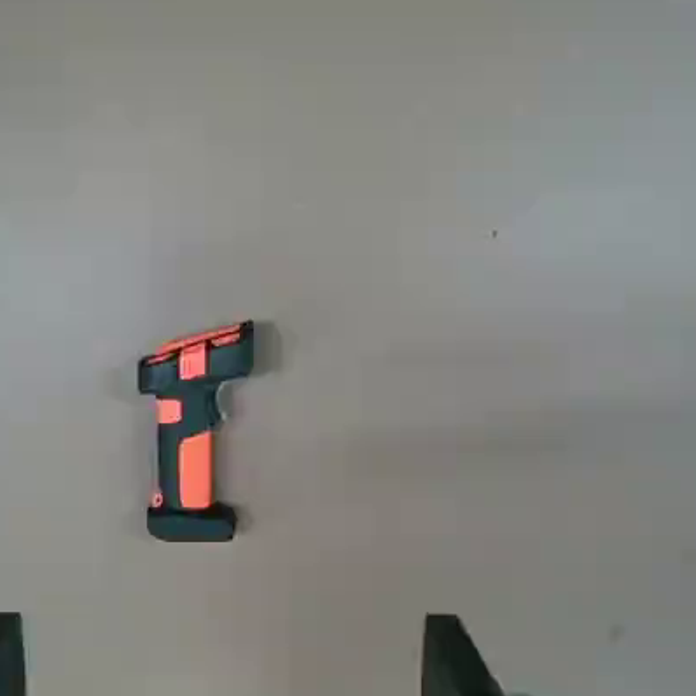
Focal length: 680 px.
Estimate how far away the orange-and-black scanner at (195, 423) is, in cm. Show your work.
Real span ≈ 18.3 cm
Opposite edges: (195, 334), (195, 541)
Span in the image = 541 - 334 = 207 px
Distance from the camera = focal length * real span / span in the image = 680 * 18.3 / 207 = 60.1 cm
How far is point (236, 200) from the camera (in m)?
0.592
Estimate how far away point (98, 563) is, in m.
0.635
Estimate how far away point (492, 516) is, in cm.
62.8
